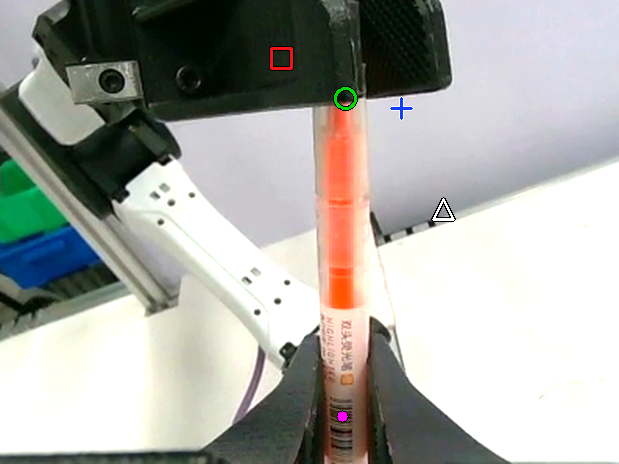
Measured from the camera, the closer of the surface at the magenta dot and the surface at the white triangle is the surface at the magenta dot.
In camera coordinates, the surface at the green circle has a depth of 92 millimetres.
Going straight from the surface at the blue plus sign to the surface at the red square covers 613 millimetres.
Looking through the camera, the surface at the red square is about 105 millimetres away.
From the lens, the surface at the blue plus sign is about 698 millimetres away.
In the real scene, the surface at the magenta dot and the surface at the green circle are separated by 64 millimetres, point to point.
